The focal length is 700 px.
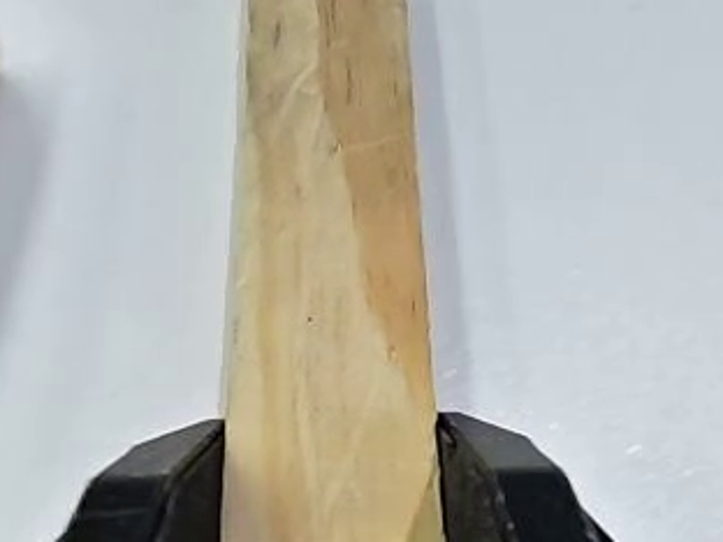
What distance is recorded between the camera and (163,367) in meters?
0.12

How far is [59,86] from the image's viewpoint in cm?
15.8

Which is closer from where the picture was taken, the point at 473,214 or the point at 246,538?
the point at 246,538

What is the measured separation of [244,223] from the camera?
0.377 feet

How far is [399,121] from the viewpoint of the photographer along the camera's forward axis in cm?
12.5

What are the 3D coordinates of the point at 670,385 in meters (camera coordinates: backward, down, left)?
(-0.118, 0.019, -0.051)

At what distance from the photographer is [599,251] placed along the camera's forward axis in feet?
0.44

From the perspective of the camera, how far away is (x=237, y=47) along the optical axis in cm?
16.5

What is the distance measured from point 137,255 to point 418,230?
57 mm

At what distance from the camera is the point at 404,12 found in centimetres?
13.7

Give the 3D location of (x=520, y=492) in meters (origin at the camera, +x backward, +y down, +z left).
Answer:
(-0.070, 0.023, -0.016)

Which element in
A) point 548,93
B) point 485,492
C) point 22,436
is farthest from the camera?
point 548,93

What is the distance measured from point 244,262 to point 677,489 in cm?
7.6

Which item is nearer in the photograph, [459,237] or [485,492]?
[485,492]

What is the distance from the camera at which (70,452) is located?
0.373ft

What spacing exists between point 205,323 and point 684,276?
86mm

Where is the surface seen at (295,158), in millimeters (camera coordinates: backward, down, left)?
(-122, -18, 11)

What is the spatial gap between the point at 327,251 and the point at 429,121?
5.1cm

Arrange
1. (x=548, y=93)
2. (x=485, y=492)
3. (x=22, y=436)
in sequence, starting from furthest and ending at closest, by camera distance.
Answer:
(x=548, y=93), (x=22, y=436), (x=485, y=492)

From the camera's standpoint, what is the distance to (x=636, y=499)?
0.354 ft

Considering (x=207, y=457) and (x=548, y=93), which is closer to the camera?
(x=207, y=457)

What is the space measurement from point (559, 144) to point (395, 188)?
45mm

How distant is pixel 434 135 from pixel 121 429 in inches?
3.30
